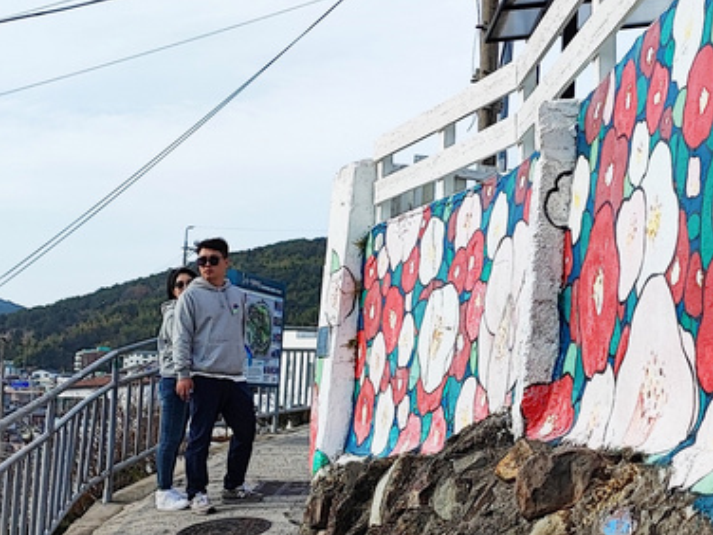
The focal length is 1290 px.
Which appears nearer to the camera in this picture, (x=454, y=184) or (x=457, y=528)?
(x=457, y=528)

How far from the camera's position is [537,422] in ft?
17.0

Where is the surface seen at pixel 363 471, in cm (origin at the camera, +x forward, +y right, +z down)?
(614, 4, 95)

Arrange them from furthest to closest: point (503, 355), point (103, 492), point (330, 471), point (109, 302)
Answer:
1. point (109, 302)
2. point (103, 492)
3. point (330, 471)
4. point (503, 355)

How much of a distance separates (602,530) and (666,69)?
1.70 meters

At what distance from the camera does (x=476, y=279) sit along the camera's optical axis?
6602 millimetres

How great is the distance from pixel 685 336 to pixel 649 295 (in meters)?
0.37

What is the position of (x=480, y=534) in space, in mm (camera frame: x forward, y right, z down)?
(4668, 453, 959)

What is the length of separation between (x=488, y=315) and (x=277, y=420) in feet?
25.5

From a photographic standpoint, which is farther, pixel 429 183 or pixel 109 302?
pixel 109 302

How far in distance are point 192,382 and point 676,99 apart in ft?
13.5

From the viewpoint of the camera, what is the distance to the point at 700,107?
13.7 ft

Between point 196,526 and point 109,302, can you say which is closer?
point 196,526

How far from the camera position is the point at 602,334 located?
4863 mm

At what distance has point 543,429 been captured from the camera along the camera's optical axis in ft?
16.7

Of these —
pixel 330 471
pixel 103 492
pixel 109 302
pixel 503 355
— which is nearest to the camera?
pixel 503 355

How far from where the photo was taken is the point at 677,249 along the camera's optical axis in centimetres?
422

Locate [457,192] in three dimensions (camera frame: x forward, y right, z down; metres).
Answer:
(7.71, 0.61, -0.45)

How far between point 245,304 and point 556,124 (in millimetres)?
3216

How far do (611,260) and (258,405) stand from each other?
9346mm

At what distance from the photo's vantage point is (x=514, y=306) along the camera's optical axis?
5.83m

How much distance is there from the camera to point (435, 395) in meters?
6.96

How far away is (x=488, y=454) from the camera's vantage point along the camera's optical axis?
5.30 meters
